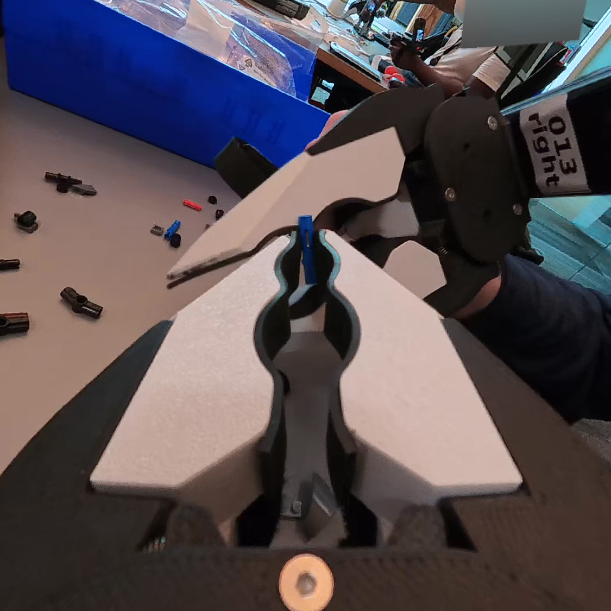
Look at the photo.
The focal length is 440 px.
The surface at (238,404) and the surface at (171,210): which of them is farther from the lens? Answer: The surface at (171,210).
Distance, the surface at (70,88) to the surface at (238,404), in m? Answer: About 0.409 m.
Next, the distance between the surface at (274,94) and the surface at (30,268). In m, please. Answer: About 0.243 m.
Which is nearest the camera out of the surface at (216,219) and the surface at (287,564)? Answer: The surface at (287,564).
